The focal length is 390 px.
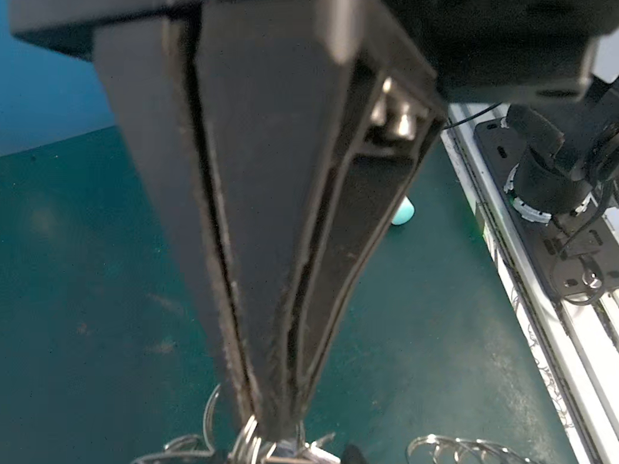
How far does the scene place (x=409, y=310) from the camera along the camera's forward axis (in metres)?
0.374

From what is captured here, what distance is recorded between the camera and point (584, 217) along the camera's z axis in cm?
38.0

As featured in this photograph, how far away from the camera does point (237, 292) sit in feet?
0.229

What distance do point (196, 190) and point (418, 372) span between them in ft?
1.077

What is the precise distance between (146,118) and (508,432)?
353mm

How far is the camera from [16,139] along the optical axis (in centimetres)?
58.9

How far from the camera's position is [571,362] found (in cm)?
33.8

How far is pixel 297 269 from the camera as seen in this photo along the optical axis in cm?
6.5

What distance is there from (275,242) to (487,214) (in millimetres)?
395

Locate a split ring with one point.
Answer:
(247, 451)

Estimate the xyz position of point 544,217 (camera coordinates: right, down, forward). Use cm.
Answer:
(21.7, -1.1, 38.5)

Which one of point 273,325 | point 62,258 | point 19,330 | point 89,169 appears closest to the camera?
point 273,325

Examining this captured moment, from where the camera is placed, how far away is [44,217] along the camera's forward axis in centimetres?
49.6

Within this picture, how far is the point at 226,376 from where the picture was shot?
0.265ft

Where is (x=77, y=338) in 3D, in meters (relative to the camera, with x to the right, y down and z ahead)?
(-0.251, 0.107, 0.406)

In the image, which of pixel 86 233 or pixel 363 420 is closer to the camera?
pixel 363 420

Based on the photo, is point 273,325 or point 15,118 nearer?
point 273,325

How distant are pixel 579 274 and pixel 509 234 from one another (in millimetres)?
63
